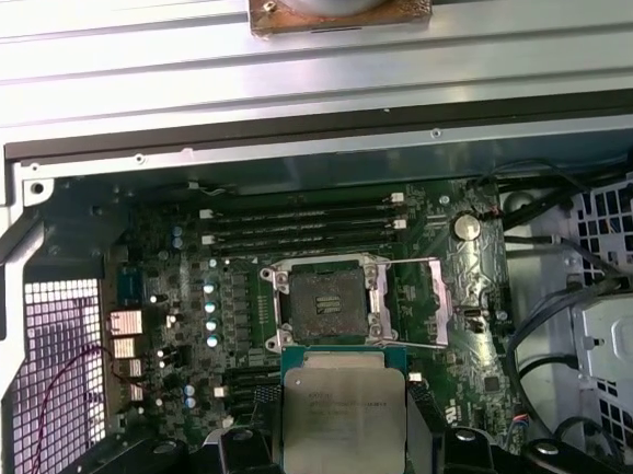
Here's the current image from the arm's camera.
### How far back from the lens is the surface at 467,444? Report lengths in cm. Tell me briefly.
The distance between the lens and the surface at 467,444 is 10.6 cm.

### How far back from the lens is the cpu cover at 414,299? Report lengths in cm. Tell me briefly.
The distance between the lens and the cpu cover at 414,299 is 34.1 cm.

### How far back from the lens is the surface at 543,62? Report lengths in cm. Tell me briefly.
The distance between the lens and the surface at 543,62 is 36.6 cm.

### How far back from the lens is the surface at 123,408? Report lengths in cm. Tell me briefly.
The distance between the lens and the surface at 123,408 is 32.5 cm.

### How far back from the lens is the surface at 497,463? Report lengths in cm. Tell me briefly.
The distance between the lens and the surface at 497,463 is 10.2 cm.

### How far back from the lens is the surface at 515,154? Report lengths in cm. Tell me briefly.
The distance between the lens and the surface at 515,154 is 28.4 cm.

